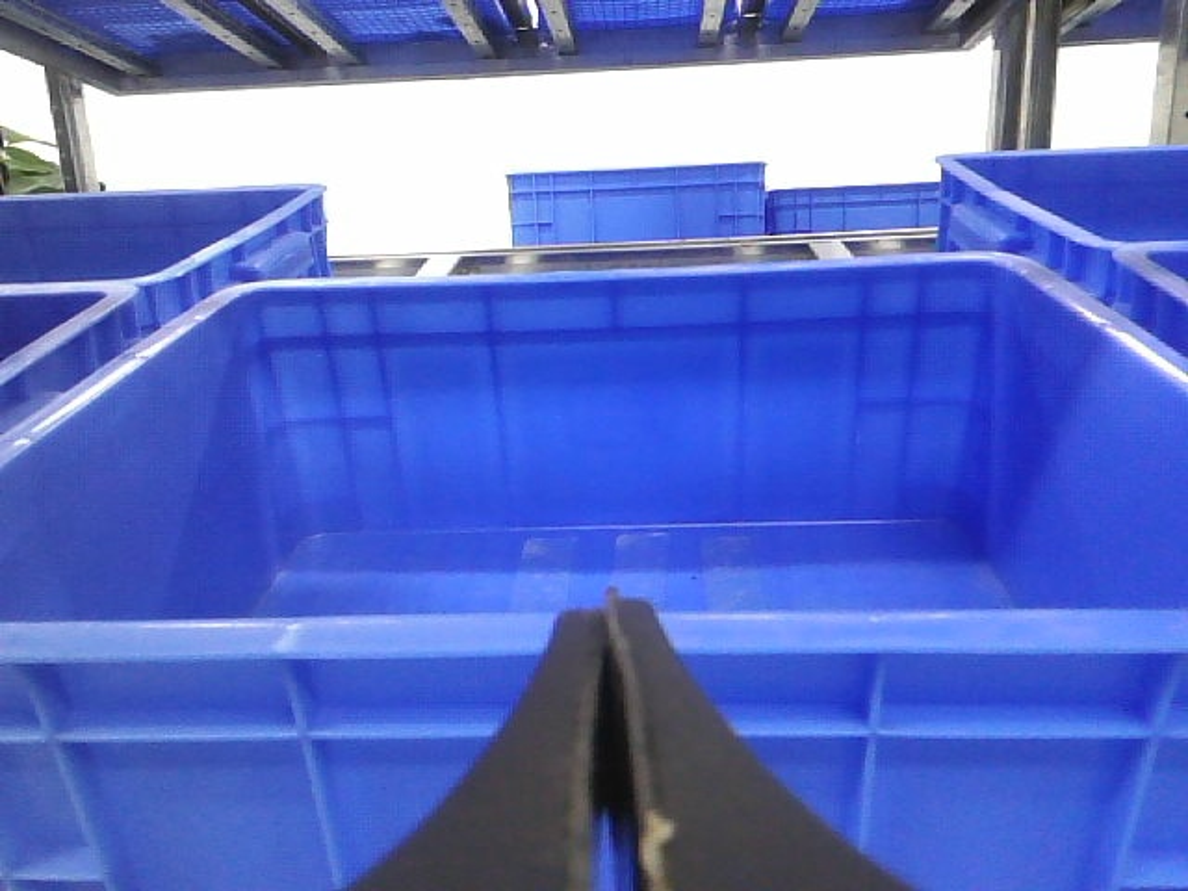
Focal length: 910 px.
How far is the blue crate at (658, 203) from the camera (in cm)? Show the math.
Real span ~ 40.0 cm
Edges: (512, 210), (764, 198)
Apparent span = sqrt((764 - 512)**2 + (210 - 198)**2) = 252 px
Distance = focal length * real span / apparent span = 910 * 40.0 / 252 = 144.4 cm
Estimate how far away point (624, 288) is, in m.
0.48
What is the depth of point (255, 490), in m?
0.50
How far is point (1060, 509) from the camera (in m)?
0.41
